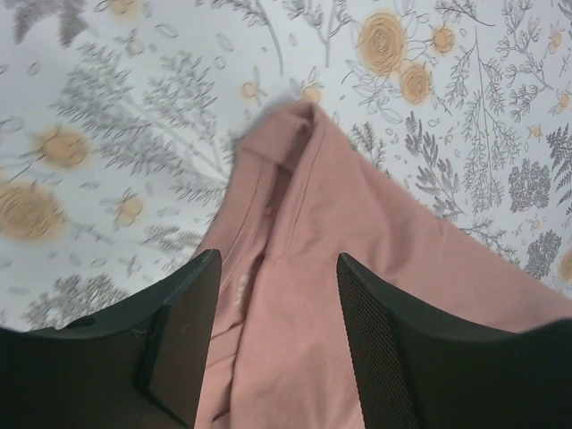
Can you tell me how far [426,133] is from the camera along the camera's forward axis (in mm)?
273

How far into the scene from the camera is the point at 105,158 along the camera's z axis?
0.621 ft

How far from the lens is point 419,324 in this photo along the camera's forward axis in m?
0.074

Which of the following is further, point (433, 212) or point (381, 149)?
point (433, 212)

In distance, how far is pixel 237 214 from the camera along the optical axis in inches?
8.86

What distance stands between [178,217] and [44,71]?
10.0 cm

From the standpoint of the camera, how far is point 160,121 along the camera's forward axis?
196mm

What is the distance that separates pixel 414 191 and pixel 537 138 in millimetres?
152

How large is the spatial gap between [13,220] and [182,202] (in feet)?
0.283

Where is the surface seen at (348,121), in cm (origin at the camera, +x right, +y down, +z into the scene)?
(4.8, -6.6, 24.3)

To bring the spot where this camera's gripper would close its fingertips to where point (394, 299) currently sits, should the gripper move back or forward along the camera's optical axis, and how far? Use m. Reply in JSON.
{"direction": "back", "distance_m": 0.057}

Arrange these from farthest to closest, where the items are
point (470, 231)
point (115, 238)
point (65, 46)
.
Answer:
point (470, 231)
point (115, 238)
point (65, 46)

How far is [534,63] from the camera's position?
301 millimetres

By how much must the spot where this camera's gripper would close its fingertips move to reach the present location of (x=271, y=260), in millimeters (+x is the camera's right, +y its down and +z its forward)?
(-4, 11, 91)

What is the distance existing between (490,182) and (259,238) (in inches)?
8.84

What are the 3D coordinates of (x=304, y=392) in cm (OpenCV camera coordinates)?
(2.1, 14.3, 28.5)

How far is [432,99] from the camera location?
10.50 inches

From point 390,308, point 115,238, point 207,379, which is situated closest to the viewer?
point 390,308

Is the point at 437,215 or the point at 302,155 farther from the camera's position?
the point at 437,215

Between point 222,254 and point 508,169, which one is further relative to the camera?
point 508,169

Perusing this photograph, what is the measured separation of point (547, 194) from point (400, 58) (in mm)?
233

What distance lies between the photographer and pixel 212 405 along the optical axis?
25.3 cm

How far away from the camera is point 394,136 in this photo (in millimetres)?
261

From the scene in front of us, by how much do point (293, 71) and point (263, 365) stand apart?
20.8 centimetres

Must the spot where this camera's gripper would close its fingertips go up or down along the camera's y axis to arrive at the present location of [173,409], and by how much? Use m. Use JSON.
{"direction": "down", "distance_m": 0.031}

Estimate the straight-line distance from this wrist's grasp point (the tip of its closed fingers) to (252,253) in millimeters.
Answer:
89

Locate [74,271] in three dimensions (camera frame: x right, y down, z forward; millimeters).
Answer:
(-116, 30, 197)
